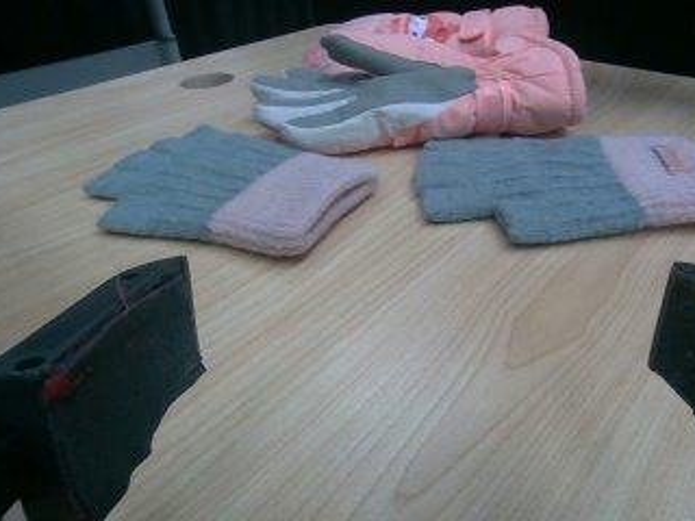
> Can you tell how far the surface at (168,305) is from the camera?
3.3 in.
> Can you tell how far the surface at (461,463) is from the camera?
5.2 in.
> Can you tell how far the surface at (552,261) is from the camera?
7.9 in.
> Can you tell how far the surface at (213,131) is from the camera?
12.7 in.
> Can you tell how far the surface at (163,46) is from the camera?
53.4 in.
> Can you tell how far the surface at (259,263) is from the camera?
8.5 in.
